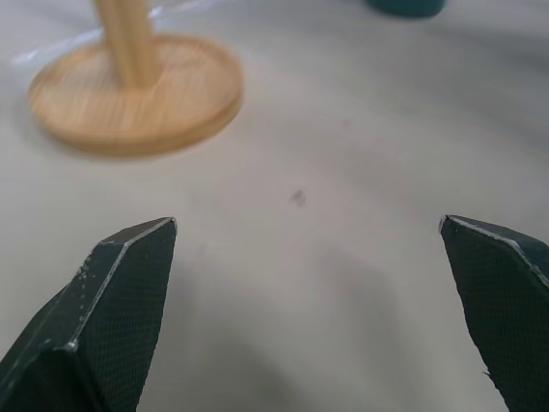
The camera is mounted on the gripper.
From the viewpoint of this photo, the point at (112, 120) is 0.193 meters away.
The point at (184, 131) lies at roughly 0.190 meters from the camera.
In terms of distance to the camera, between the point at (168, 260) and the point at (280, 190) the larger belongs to the point at (280, 190).
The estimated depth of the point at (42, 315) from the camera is 0.060 meters.
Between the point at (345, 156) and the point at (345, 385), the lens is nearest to the point at (345, 385).
